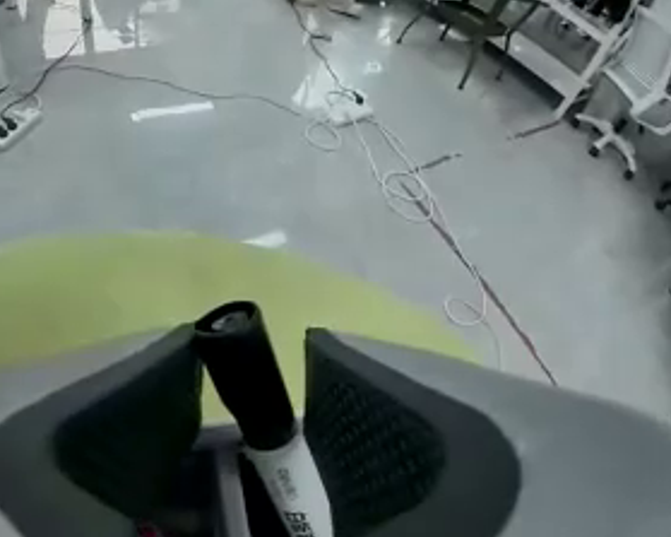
what depth is the spot at pixel (123, 203) at
Report lengths in millimeters. Answer in JSON.
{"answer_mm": 875}
Does the spot at pixel (80, 95) fall at a range of less than 800 millimetres from the camera? Answer in JSON.
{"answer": false}
Tell me the distance from the viewpoint to the spot at pixel (299, 278). Report lengths in millimeters. Answer in JSON.
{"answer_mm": 219}
How much farther off is the spot at pixel (388, 179) than the spot at pixel (388, 256), in millimeters? Answer in JSON.
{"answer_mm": 177}
From this vantage point, how far off is the spot at pixel (342, 215), in millimeters? Answer in JSON.
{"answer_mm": 1139}
Would the spot at pixel (164, 321) be more than 75 millimetres from the camera in this shot? Answer in JSON.
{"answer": true}
